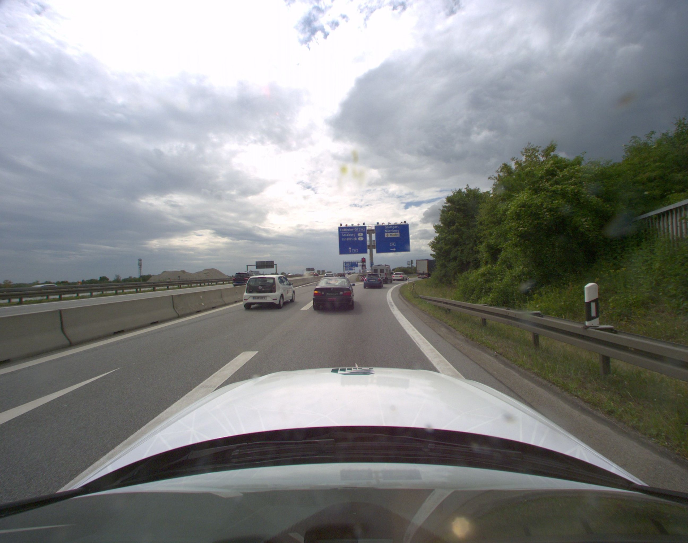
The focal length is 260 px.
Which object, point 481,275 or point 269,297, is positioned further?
point 481,275

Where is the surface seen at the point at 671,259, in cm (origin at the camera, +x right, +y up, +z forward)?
(642, 20, 512)

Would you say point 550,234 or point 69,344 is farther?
point 550,234

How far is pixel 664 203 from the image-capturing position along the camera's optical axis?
25.2ft

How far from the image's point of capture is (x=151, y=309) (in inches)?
324

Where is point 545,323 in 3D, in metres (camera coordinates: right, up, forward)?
(3.11, -0.83, 4.06)

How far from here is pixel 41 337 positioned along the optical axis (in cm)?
527

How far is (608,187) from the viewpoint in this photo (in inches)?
340

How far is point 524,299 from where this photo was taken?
33.6ft

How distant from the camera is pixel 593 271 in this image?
8458 millimetres

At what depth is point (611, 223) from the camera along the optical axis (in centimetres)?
896

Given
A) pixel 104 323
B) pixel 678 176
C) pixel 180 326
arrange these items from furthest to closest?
pixel 678 176, pixel 180 326, pixel 104 323

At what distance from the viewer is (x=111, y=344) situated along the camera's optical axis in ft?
19.4

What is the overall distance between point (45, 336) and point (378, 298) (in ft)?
39.9

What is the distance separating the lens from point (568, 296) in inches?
316

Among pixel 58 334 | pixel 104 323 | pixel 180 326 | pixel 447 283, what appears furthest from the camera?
pixel 447 283

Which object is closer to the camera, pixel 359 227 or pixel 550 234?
pixel 550 234

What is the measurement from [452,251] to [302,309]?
57.7ft

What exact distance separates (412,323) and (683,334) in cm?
501

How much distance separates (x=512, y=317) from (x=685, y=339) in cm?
260

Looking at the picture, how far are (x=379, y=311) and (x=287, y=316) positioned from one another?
3.38 m

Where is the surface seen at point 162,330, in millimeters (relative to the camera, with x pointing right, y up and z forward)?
(-5256, -1676, 7241)

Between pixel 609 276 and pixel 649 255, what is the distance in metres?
1.23
